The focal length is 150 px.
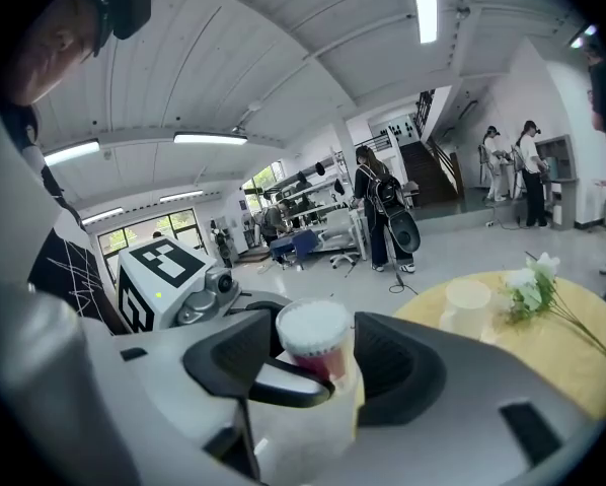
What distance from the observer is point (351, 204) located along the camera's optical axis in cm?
254.9

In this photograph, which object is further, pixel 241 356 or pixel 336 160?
pixel 336 160

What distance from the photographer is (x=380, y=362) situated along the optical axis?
0.197 ft

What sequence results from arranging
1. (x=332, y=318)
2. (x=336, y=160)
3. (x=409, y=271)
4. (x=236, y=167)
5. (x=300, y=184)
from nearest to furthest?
(x=332, y=318), (x=409, y=271), (x=336, y=160), (x=300, y=184), (x=236, y=167)

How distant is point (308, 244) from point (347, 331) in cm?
286.4

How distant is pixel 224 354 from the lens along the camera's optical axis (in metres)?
0.054

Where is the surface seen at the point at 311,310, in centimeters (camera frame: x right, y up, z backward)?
(0.6, -5.3, -11.5)

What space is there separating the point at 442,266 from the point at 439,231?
1.384m

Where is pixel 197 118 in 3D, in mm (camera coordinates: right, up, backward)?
(-1603, 1829, -1645)

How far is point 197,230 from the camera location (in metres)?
4.631

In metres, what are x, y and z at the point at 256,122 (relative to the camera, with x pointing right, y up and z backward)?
(-0.867, 2.180, -2.304)

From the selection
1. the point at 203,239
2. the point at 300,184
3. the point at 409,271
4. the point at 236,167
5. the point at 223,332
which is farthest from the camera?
the point at 203,239

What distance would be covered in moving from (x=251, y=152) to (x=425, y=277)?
4.162m

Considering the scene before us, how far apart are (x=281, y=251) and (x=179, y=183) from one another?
317.1 centimetres

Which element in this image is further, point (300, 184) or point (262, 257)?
point (262, 257)

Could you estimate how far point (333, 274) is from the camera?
7.475 ft

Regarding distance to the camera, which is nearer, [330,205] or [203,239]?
[330,205]

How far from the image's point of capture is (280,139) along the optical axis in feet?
10.486

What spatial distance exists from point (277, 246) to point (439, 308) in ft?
9.470

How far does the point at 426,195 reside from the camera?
337.9 cm

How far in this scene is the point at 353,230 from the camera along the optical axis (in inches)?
90.70

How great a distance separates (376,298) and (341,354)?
5.243ft

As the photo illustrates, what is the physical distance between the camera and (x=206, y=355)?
46mm
